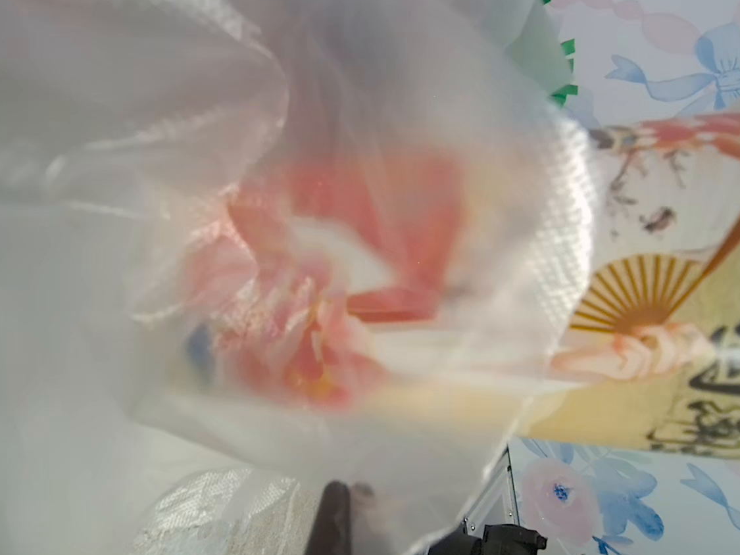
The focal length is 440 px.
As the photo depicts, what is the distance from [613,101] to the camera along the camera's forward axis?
65.7cm

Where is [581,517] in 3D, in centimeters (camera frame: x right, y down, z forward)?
(33.7, 35.8, 74.2)

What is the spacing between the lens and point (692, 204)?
0.274ft

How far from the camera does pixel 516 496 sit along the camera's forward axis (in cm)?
79.9

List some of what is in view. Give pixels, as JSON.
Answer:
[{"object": "thin clear bag", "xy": [61, 135]}]

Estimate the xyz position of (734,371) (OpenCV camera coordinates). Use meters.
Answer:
(0.066, 0.016, 0.083)

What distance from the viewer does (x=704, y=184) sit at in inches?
3.29

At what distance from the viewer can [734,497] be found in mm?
628

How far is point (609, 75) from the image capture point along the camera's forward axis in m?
0.66

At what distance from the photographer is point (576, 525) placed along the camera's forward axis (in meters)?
0.75

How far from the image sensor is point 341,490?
91 mm
